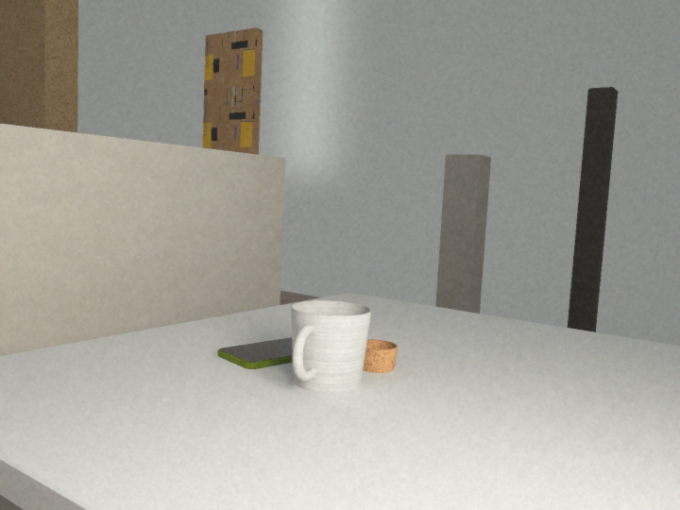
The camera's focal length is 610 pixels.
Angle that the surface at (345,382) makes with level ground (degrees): 85
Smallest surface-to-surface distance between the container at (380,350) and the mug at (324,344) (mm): 21
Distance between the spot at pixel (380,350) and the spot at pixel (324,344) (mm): 101
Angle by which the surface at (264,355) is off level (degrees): 1
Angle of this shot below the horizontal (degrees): 6
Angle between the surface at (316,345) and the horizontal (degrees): 85
